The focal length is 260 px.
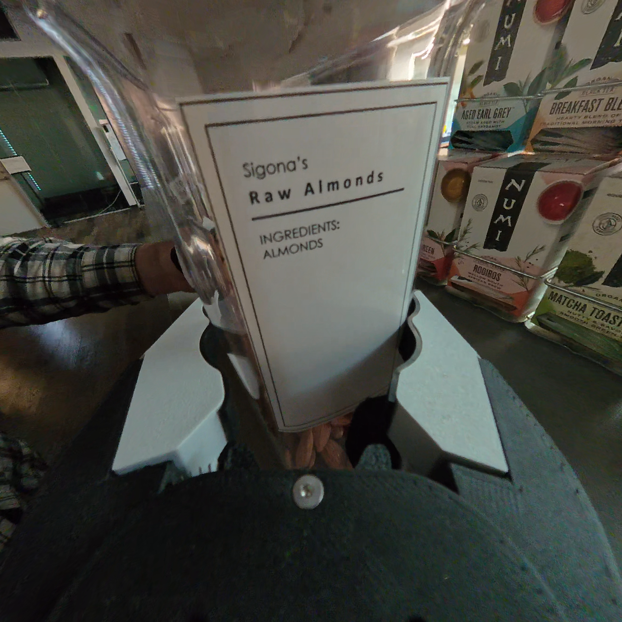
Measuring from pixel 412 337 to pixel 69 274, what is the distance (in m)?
0.461

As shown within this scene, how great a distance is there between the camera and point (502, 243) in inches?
9.98

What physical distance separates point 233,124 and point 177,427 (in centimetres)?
6.9

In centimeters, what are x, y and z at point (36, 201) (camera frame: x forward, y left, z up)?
(493.4, 519.7, 207.3)

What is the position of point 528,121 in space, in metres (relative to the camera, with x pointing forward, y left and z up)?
(0.264, -0.220, 0.192)

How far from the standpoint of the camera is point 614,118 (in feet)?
0.710

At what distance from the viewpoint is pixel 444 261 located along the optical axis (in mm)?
317

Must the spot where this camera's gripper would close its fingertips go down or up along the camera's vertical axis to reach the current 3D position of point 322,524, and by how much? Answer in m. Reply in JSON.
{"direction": "down", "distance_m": 0.052}

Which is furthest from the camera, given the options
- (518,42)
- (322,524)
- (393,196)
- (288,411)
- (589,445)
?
(518,42)

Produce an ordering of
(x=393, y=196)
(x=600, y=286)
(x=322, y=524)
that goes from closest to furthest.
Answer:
(x=322, y=524) < (x=393, y=196) < (x=600, y=286)

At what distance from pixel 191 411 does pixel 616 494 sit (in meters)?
0.252

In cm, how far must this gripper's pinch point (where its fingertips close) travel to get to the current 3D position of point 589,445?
22.4

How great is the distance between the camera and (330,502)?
0.048m

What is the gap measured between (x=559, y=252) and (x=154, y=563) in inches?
12.68

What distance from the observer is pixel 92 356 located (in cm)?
193.7

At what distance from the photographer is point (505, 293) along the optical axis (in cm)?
26.9

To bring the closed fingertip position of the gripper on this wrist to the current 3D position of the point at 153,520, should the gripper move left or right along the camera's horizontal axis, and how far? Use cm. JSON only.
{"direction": "left", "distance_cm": 2.8}

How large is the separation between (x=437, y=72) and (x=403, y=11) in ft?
0.063

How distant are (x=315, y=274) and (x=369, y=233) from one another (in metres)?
0.019

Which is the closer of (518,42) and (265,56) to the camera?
(265,56)

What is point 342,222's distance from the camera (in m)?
0.069

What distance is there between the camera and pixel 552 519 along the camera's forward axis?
49 mm

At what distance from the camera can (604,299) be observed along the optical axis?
0.675 ft

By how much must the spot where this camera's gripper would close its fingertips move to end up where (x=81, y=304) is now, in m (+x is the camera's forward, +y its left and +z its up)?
(0.225, 0.333, -0.005)

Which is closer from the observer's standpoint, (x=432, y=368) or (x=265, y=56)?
(x=265, y=56)

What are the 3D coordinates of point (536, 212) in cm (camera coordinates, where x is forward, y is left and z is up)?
(22.1, -19.1, 8.4)

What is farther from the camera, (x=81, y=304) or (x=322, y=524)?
(x=81, y=304)
